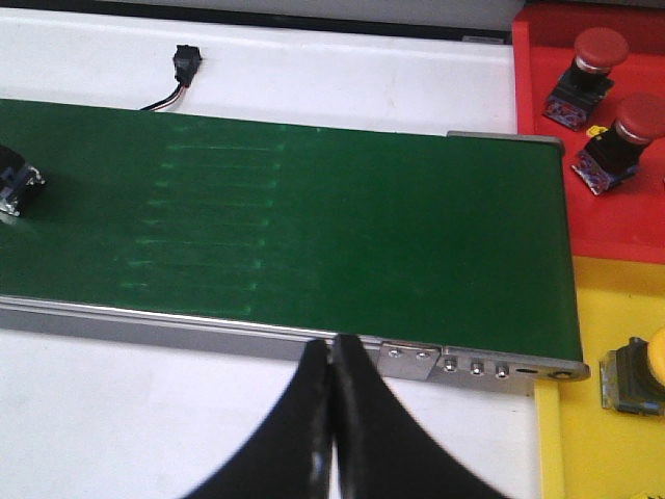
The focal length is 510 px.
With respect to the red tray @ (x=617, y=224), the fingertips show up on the left side of the frame.
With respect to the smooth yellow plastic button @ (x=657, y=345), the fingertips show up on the left side of the frame.
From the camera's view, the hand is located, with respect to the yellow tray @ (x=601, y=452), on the left.
